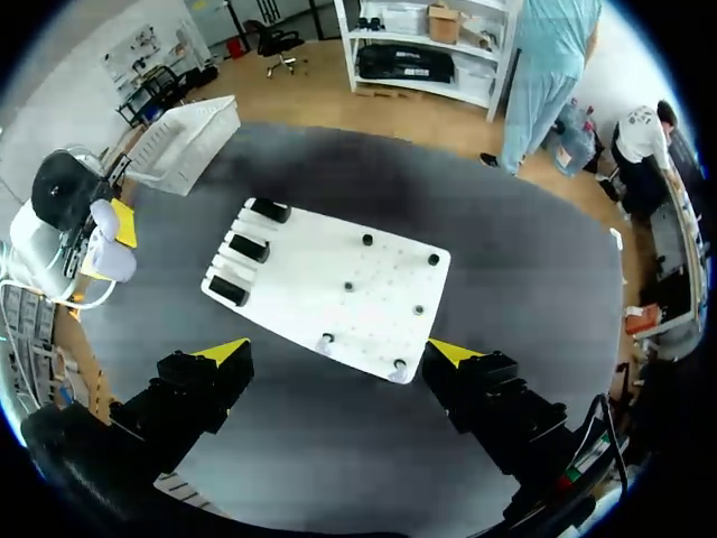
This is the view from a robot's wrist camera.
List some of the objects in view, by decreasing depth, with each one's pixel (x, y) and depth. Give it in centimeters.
white metal shelf: [449, 90], 130.0 cm
white plastic basket: [175, 150], 46.9 cm
white board: [366, 299], 25.8 cm

